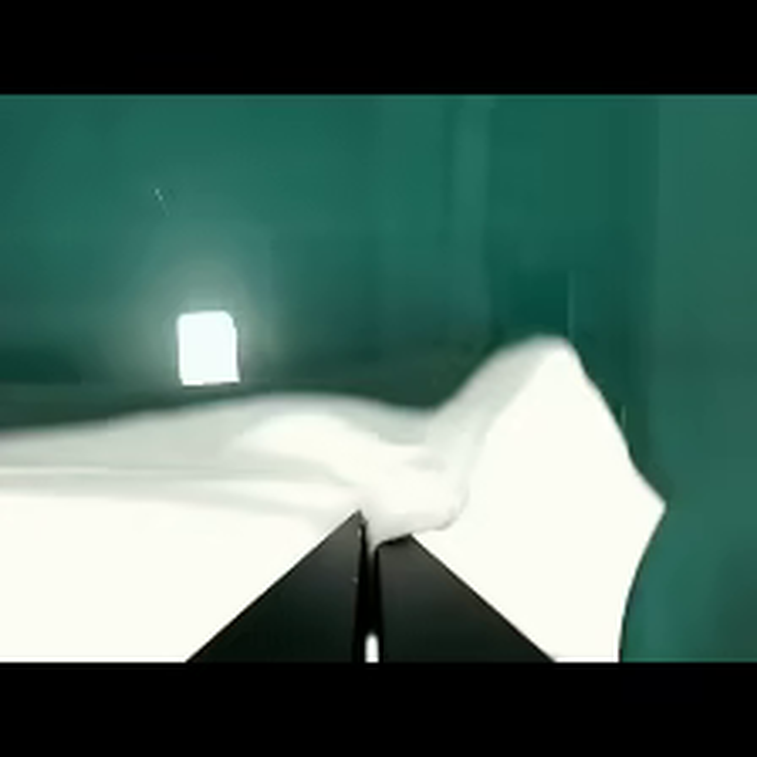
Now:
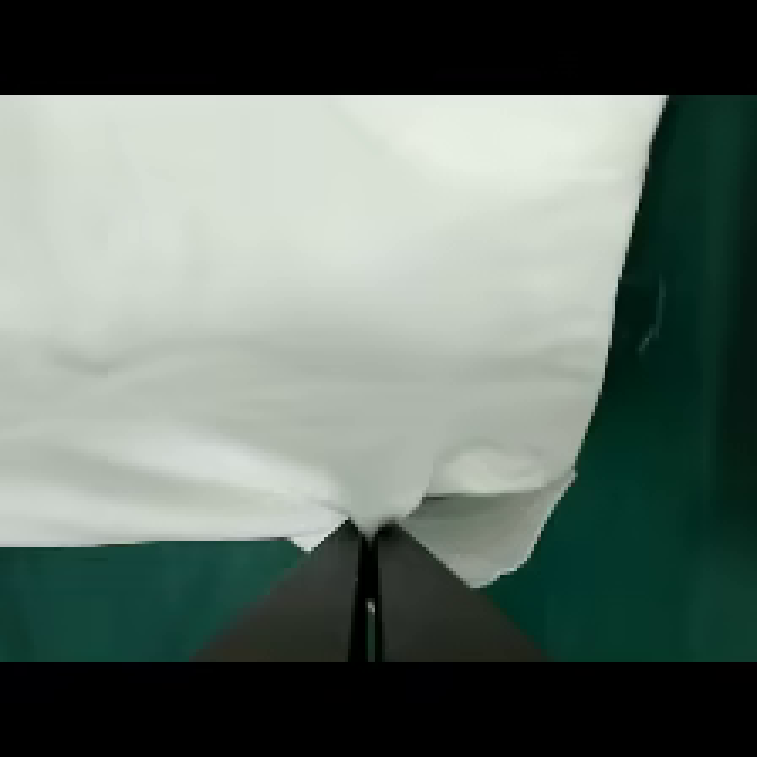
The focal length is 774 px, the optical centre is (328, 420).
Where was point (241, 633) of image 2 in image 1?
on the gripper
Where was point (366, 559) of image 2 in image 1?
on the gripper
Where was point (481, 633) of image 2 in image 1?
on the gripper
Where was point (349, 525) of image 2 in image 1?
on the gripper
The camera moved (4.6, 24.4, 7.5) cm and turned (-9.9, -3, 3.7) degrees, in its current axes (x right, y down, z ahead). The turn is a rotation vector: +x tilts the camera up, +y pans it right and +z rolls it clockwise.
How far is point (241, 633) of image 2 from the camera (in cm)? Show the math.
Same point in image 1: it moves with the camera, so can't triangulate
Depth by eye ≈ 11.1 cm
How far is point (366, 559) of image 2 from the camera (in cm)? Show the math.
Same point in image 1: it moves with the camera, so can't triangulate
Depth by eye ≈ 14.6 cm
